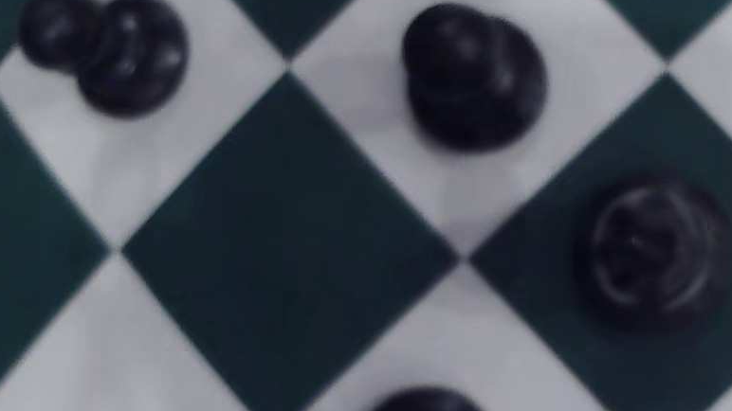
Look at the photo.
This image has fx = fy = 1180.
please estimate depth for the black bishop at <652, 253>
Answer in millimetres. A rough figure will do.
131mm
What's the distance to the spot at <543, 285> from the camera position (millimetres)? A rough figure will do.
154mm
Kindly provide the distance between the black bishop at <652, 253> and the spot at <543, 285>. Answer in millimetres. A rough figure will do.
25mm
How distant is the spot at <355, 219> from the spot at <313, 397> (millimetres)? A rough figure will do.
25mm
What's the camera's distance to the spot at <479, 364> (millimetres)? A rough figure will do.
156mm
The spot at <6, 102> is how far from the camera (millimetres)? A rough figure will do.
177mm
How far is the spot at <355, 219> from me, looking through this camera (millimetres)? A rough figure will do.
161mm
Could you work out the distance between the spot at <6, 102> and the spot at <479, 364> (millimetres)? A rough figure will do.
86mm
